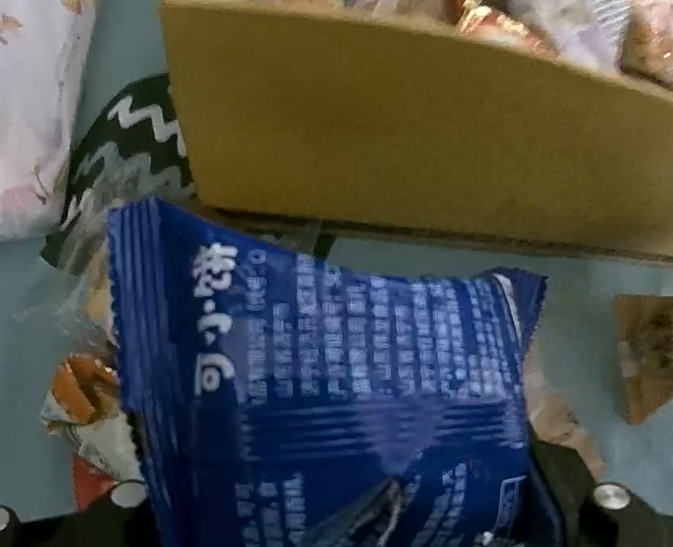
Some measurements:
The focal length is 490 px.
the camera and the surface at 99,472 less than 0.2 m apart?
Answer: yes
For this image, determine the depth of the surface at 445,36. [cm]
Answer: 10.4 cm
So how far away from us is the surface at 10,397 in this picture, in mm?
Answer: 169 mm
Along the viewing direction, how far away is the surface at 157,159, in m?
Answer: 0.212 m
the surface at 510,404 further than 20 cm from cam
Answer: no
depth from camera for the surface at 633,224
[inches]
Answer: 7.3 in
